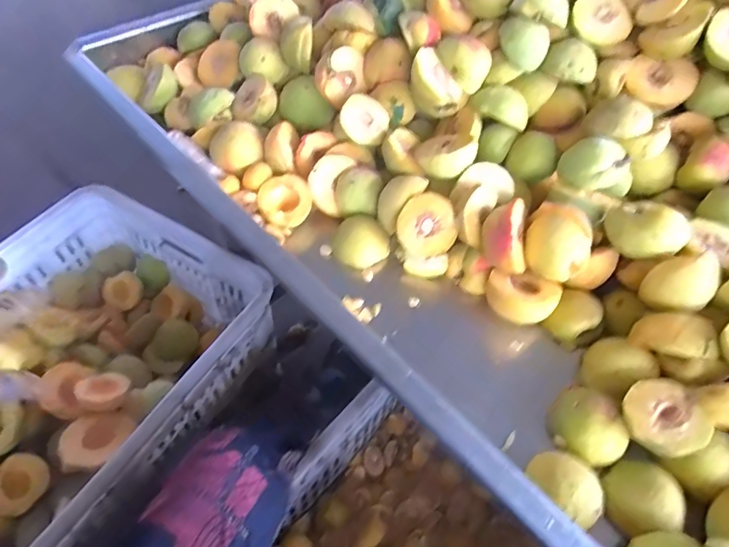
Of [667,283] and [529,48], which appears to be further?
[529,48]

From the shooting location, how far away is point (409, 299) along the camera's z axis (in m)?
0.477

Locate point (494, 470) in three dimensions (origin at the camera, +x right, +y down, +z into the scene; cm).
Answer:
(9.0, 13.6, 33.5)

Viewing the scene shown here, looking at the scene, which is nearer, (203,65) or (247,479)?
(247,479)

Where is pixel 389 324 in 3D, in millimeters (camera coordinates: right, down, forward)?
(24, 49, 461)

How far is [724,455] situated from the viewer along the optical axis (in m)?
0.361

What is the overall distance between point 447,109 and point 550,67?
4.70 inches

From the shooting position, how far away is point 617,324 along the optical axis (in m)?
0.454

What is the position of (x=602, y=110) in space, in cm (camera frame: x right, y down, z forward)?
(24.8, -17.0, 50.7)

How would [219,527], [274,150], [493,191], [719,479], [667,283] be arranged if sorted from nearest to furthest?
[219,527]
[719,479]
[667,283]
[493,191]
[274,150]

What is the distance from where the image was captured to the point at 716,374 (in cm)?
39.1

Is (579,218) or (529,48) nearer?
(579,218)

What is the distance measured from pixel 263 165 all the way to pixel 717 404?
47.1 cm

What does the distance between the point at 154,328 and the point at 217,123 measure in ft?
1.075

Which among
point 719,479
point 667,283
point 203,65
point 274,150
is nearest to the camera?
point 719,479

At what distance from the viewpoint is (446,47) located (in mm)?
519

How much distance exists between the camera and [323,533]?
0.561 m

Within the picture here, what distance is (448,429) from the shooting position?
35.3 centimetres

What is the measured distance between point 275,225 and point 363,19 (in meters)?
0.266

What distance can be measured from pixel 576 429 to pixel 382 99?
1.286ft

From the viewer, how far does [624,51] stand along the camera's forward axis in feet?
1.754

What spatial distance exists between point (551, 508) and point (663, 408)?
13.0 centimetres

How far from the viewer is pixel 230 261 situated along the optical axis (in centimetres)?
66.7
